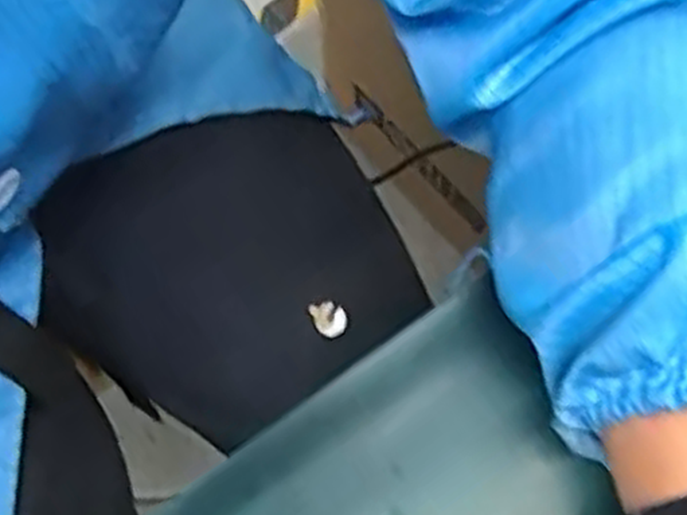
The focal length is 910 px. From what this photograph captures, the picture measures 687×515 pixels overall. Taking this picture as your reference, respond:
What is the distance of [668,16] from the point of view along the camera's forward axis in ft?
1.02

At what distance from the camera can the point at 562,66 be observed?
320 mm

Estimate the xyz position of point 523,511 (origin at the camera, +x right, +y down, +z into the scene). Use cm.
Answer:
(6.5, 9.1, 31.8)

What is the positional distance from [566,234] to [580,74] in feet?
0.18

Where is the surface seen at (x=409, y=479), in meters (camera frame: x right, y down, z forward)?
(0.024, 0.082, 0.327)

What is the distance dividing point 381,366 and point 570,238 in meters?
0.09

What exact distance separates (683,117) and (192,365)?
0.32m

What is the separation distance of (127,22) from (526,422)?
0.21 metres

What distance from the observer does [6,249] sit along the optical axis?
484mm

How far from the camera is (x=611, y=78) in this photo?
0.31 meters

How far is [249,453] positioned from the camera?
13.08 inches

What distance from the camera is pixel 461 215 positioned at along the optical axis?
1.02 m

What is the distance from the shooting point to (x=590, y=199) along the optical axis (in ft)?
0.99

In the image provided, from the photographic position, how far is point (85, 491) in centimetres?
58.0

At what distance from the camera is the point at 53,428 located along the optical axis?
0.55m

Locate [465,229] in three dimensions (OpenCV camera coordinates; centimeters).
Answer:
(13.6, -2.8, 102.5)

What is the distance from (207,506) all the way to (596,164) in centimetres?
17.9
